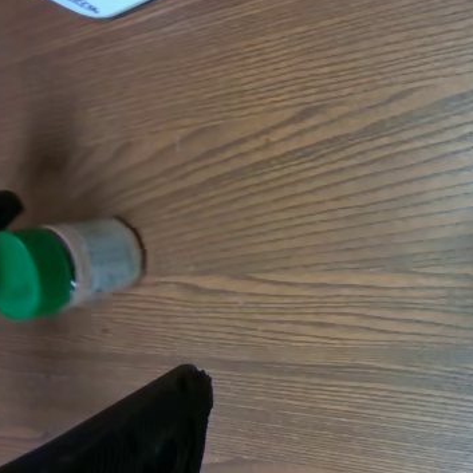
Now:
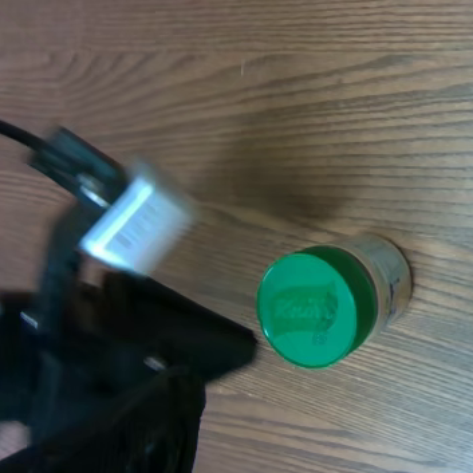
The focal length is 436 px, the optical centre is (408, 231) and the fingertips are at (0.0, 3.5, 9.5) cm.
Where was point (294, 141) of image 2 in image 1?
[237, 204]
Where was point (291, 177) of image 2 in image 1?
[241, 238]
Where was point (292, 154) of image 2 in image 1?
[238, 216]
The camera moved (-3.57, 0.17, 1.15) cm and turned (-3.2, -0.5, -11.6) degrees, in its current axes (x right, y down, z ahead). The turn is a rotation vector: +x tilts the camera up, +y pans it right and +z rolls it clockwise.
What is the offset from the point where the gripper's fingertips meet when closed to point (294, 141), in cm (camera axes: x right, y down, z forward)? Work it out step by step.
Match in image 1: (237, 204)
Lens distortion: small
Corrected for the turn = (237, 204) rotated by (3.2, 0.5, 11.6) degrees = (252, 146)
Shift in x = 252 - 294 = -42 px
Pixels from centre = 252 - 408 = -156 px
Depth = (focal length · move right - pixels from centre · move ahead) / shift = (436 · (-3.57) - (-156) · 1.15) / (-42) = (-1556.52 - (-179.4)) / (-42) = -1377.12 / (-42) = 32.8 cm
Right of the camera = (x - centre x) · depth / focal length = (294 - 408) · 32.8 / 436 = -8.6 cm
Down from the camera = (y - centre y) · depth / focal length = (141 - 231) · 32.8 / 436 = -6.8 cm
From the fingertips = (right, down, depth) - fingertips = (-8.6, -6.8, 32.8) - (0.0, 3.5, 9.5) = (-8.6, -10.3, 23.3) cm
Between the fingers? no
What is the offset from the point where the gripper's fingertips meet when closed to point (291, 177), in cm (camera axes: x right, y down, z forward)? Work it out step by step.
Match in image 1: (241, 238)
Lens distortion: small
Corrected for the turn = (241, 238) rotated by (3.2, 0.5, 11.6) degrees = (249, 180)
Shift in x = 249 - 291 = -42 px
Pixels from centre = 249 - 408 = -159 px
Depth = (focal length · move right - pixels from centre · move ahead) / shift = (436 · (-3.57) - (-159) · 1.15) / (-42) = (-1556.52 - (-182.85)) / (-42) = -1373.67 / (-42) = 32.7 cm
Right of the camera = (x - centre x) · depth / focal length = (291 - 408) · 32.7 / 436 = -8.8 cm
Down from the camera = (y - centre y) · depth / focal length = (177 - 231) · 32.7 / 436 = -4.1 cm
From the fingertips = (right, down, depth) - fingertips = (-8.8, -4.1, 32.7) - (0.0, 3.5, 9.5) = (-8.8, -7.6, 23.2) cm
Between the fingers? no
